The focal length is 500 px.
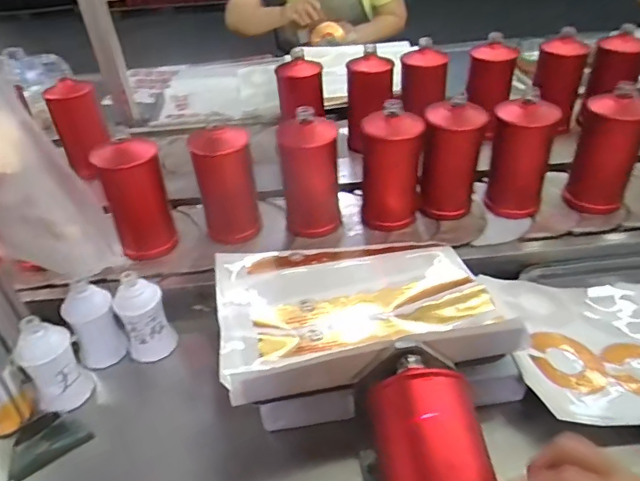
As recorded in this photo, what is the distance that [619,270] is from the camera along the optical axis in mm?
761

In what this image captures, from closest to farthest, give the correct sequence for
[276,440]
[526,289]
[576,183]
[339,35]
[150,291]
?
[276,440] < [150,291] < [526,289] < [576,183] < [339,35]

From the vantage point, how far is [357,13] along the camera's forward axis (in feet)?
4.946

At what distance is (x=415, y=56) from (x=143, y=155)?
0.519 metres

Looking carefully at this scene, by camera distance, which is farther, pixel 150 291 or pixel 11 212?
pixel 150 291

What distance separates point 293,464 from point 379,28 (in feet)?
4.564

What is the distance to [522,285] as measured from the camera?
0.666 metres

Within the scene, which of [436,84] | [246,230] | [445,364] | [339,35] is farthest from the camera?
[339,35]

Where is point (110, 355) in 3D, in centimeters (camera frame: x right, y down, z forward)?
(-26.5, 14.5, 63.1)

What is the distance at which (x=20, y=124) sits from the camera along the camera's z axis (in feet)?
1.517

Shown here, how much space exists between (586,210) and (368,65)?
17.54 inches

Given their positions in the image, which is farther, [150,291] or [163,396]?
[163,396]

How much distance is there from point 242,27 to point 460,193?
3.169 ft

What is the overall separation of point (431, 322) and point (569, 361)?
156 millimetres

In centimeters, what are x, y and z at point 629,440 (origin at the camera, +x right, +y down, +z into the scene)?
(31.1, 20.1, 50.3)

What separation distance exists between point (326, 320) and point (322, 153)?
0.248 m

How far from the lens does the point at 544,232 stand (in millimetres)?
751

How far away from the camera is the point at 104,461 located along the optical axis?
24.32 inches

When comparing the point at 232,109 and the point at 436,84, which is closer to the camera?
the point at 436,84

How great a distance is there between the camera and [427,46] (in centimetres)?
88.9

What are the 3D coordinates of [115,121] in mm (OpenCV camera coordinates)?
(-471, -274, 1152)

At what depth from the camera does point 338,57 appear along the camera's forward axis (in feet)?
3.948

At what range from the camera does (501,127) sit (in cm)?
73.3
